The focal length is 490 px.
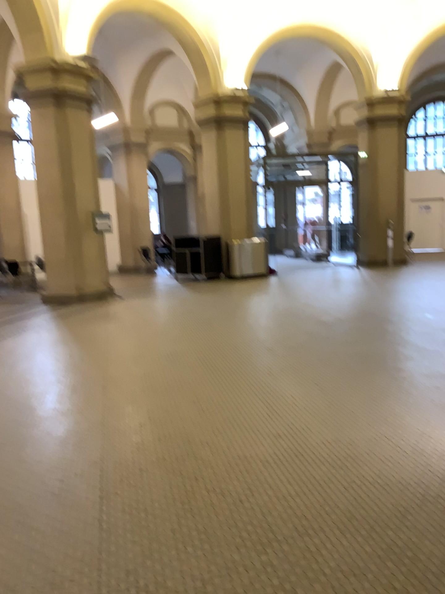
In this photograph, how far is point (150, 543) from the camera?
2.37 meters

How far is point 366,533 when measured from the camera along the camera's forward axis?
236 centimetres

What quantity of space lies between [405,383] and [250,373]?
1.43 metres

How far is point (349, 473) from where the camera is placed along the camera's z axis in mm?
2906

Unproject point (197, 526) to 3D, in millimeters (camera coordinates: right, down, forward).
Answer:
(-132, 1159, 2477)

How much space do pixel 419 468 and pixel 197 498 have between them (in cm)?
132

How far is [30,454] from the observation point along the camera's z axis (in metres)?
3.38

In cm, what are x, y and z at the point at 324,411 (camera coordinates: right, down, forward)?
(79, 90, 386)

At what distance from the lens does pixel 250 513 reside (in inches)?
101

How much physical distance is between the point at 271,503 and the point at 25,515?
52.0 inches

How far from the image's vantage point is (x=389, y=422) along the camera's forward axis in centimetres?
358

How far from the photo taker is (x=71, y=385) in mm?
4711

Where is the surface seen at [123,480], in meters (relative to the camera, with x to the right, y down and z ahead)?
(-0.60, 1.11, 2.96)

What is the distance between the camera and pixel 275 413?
3865 mm

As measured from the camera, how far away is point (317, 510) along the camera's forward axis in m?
2.56

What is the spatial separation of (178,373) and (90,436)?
144cm

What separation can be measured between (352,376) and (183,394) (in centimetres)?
158
